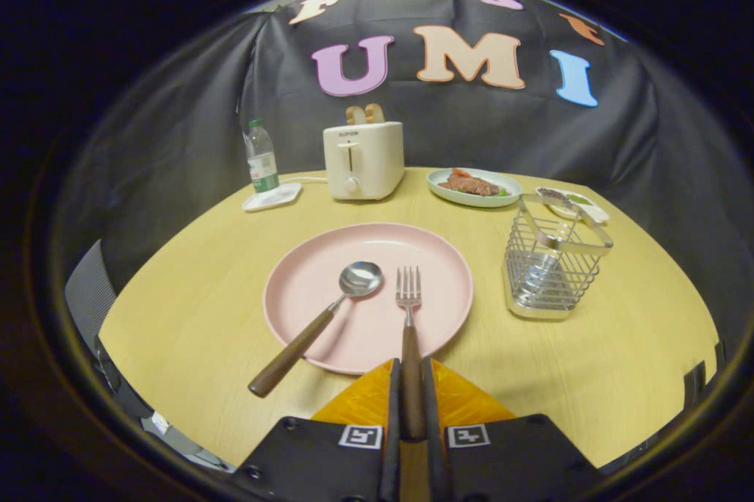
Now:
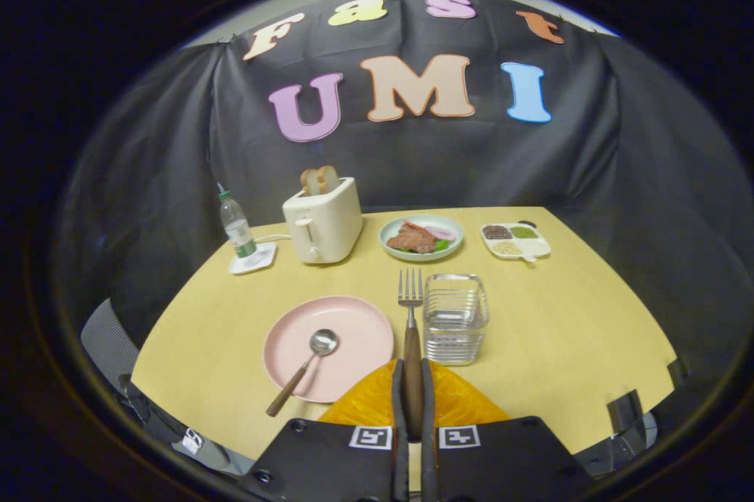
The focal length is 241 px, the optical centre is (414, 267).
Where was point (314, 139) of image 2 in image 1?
[355, 93]
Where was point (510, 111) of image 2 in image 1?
[559, 91]
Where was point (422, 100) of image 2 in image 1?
[474, 68]
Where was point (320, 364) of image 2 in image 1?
[351, 311]
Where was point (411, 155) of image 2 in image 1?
[460, 116]
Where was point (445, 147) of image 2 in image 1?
[495, 113]
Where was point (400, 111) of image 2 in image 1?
[450, 74]
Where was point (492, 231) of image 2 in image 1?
[548, 193]
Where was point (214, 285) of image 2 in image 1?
[219, 225]
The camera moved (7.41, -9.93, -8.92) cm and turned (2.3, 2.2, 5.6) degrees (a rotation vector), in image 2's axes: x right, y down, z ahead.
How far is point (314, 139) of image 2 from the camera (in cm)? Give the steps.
In image 1: (355, 93)
Lens distortion: too large to triangulate
Estimated depth ≈ 65.3 cm
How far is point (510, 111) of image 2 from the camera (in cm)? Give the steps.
In image 1: (559, 91)
Lens distortion: too large to triangulate
Estimated depth ≈ 57.4 cm
